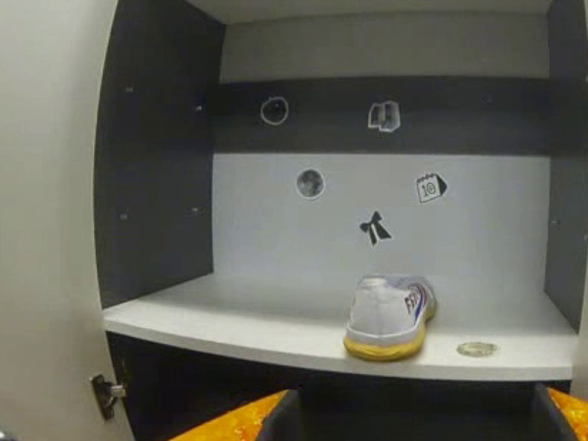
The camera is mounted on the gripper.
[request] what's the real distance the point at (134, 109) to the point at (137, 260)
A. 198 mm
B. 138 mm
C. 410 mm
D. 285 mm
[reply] A. 198 mm
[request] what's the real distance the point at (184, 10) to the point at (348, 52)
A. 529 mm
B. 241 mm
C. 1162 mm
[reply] B. 241 mm
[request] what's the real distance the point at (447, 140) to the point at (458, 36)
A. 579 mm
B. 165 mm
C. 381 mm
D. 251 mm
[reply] B. 165 mm
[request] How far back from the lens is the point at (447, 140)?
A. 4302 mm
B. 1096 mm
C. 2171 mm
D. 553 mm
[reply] D. 553 mm
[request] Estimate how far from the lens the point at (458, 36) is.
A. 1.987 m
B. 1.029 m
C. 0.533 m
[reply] C. 0.533 m
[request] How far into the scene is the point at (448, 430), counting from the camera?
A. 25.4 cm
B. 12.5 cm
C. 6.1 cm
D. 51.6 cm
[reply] D. 51.6 cm
